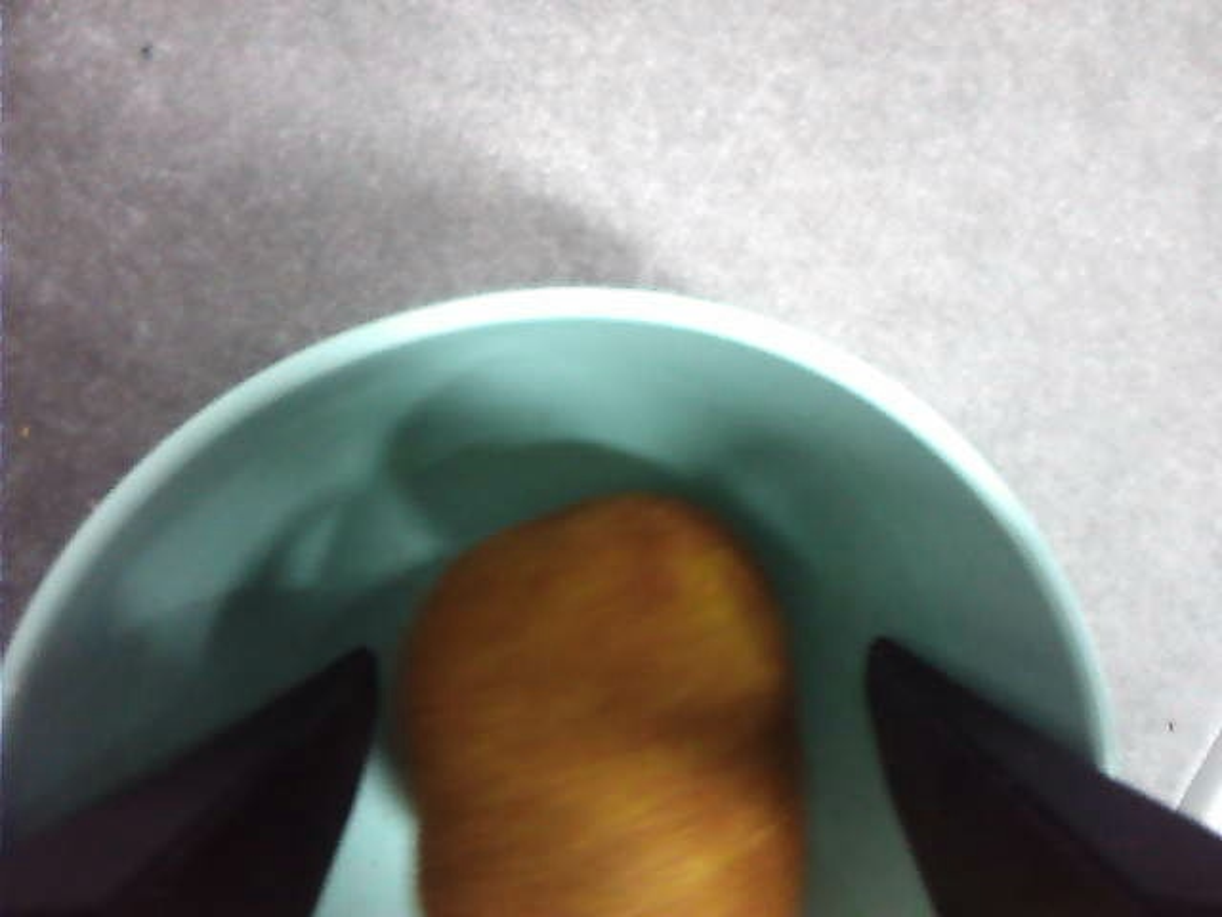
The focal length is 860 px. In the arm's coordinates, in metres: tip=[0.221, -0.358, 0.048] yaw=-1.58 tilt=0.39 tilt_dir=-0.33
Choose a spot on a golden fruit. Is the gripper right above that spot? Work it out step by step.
Golden fruit: pixel (608, 709)
Going straight down, the gripper lands at: (632, 668)
Gap right in the picture ≈ -0.006 m
Gap up in the picture ≈ 0.000 m
Picture right, in the arm's axes = (cos(yaw), sin(yaw)) = (cos(-1.58), sin(-1.58)) = (-0.009, -1.000)
Picture up, in the arm's axes = (-sin(yaw), cos(yaw)) = (1.000, -0.009)
Move = gap right × picture right + gap up × picture up = -0.006 × (-0.009, -1.000) + 0.000 × (1.000, -0.009) = (0.000, 0.006) m
New position = tip + move = (0.221, -0.358) + (0.000, 0.006) = (0.221, -0.352) m
Length of the move = √(0.000² + 0.006²) = 0.006 m
Lined up (within 0.02 m)? 0.006 < 0.02, so yes
